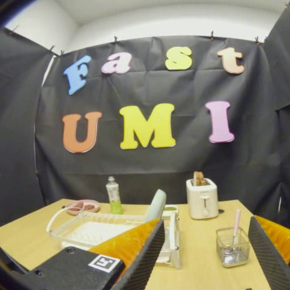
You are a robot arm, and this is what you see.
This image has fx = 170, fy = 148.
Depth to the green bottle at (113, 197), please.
823 mm.
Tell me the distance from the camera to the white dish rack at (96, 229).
584 mm.
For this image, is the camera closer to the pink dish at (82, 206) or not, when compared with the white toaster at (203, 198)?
Nope.
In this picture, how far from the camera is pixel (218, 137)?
990 mm.
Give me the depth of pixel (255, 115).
940 mm.
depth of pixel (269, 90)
913 mm.
